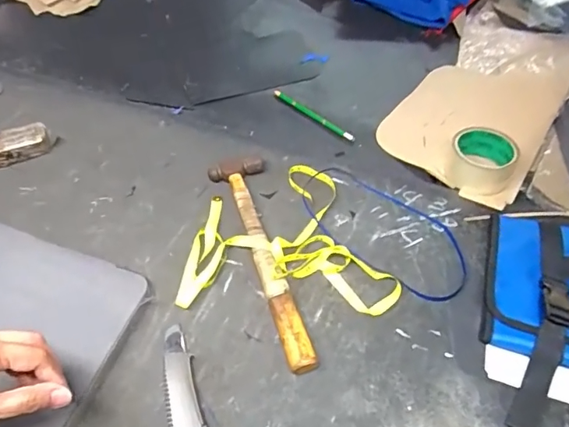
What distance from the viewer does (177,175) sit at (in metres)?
0.66

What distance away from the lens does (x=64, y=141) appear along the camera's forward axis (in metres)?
0.71

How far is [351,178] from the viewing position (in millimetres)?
675

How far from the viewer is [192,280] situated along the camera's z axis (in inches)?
21.97

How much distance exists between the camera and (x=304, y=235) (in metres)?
0.61

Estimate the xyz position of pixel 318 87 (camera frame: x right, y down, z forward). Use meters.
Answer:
(0.058, -0.216, 0.825)

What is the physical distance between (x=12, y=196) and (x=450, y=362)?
583 millimetres

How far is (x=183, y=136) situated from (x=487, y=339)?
1.599ft

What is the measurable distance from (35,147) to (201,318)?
35.6cm

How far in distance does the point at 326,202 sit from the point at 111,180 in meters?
0.30

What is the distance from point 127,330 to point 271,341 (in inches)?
6.23

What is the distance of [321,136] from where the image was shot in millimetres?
739

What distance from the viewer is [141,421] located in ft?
1.54

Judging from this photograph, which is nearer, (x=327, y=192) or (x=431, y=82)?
(x=327, y=192)

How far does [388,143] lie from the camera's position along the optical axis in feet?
2.45

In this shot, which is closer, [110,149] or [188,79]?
[110,149]

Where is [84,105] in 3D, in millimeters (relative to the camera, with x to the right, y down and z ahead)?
(-318, -172, 766)

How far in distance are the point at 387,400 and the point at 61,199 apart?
1.584 ft

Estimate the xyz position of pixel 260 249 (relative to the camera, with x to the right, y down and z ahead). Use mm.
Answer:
(-28, 43, 573)

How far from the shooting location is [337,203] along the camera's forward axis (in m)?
0.64

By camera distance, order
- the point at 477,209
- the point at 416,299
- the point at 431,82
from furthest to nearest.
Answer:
1. the point at 431,82
2. the point at 477,209
3. the point at 416,299

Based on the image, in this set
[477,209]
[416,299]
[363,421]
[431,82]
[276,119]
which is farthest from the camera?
[431,82]

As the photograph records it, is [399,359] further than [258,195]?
No
